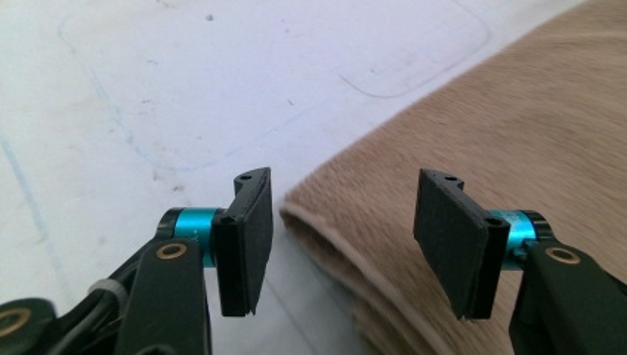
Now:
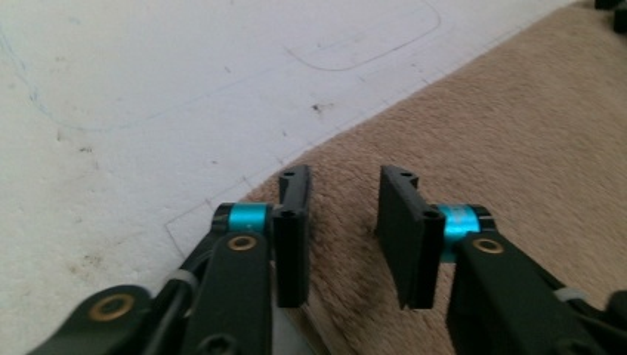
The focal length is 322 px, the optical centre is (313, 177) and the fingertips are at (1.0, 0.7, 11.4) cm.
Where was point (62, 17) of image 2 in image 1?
[142, 60]
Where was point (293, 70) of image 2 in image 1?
[350, 99]
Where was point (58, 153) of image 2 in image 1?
[156, 192]
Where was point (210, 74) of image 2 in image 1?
[276, 108]
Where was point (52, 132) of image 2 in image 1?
[149, 173]
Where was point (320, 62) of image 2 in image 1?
[375, 89]
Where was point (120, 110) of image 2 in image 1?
[202, 148]
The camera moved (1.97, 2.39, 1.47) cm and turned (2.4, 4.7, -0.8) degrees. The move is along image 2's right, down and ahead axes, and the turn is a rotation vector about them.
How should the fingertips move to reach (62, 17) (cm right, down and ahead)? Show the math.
In image 1: (142, 60)
Lens distortion: small
Without the rotation = (142, 60) rotated by (-2.4, -4.7, 0.8) degrees = (111, 67)
Shift in y = 67 − 17 = 50 px
Pixels from centre = 67 − 177 = -110 px
Depth = (focal length × move down − pixels from centre × move ahead) ÷ shift = (322 × 2.39 − (-110) × 1.47) ÷ 50 = (769.58 − (-161.7)) ÷ 50 = 931.28 ÷ 50 = 18.6 cm
Right of the camera ≈ -14.7 cm
Down from the camera ≈ -9.4 cm
From the fingertips = (right, down, depth) − fingertips = (-14.7, -9.4, 18.6) − (1.0, 0.7, 11.4) = (-15.7, -10.1, 7.2) cm
Between the fingers? no
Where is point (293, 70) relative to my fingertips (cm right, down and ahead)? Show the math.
In image 1: (350, 99)
Lens distortion: small
Without the rotation = (350, 99) rotated by (-2.4, -4.7, 0.8) degrees = (324, 114)
Shift in y = 114 − 70 = 44 px
Pixels from centre = 114 − 177 = -63 px
Depth = (focal length × move down − pixels from centre × move ahead) ÷ shift = (322 × 2.39 − (-63) × 1.47) ÷ 44 = (769.58 − (-92.61)) ÷ 44 = 862.19 ÷ 44 = 19.6 cm
Right of the camera = (x − centre x) × depth ÷ focal length = (293 − 313) × 19.6 ÷ 322 = -1.2 cm
Down from the camera = (y − centre y) × depth ÷ focal length = (70 − 177) × 19.6 ÷ 322 = -6.5 cm
From the fingertips = (right, down, depth) − fingertips = (-1.2, -6.5, 19.6) − (1.0, 0.7, 11.4) = (-2.2, -7.2, 8.2) cm
Between the fingers? no
